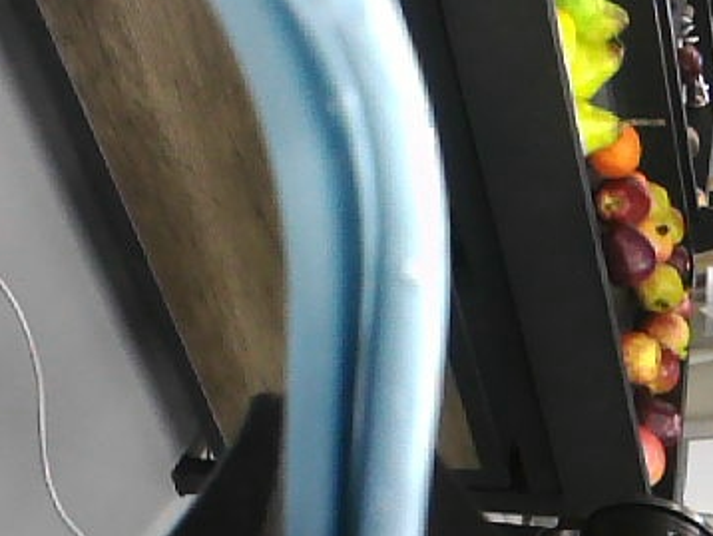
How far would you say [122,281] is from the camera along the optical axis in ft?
4.834

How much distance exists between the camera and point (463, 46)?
3.458ft

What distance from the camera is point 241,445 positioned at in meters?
0.104

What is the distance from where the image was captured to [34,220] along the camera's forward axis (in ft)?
4.388

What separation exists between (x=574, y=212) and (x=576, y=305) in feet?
0.372

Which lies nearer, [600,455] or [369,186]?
[369,186]

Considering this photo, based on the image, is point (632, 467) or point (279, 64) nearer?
point (279, 64)

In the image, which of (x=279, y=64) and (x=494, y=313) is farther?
(x=494, y=313)

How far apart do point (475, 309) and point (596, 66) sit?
0.326 m

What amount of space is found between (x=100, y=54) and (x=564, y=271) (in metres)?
0.627

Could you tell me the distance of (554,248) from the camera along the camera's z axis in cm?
111.0

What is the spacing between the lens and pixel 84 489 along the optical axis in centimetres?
141.0

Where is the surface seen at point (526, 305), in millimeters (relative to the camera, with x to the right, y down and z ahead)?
(204, 45, 1189)

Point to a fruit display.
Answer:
(606, 76)

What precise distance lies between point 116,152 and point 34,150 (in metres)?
0.132

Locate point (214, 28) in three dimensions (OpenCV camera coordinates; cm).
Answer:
(-17.1, -28.7, 116.1)

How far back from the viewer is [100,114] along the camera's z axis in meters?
1.267

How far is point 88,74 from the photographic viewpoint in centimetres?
124.0
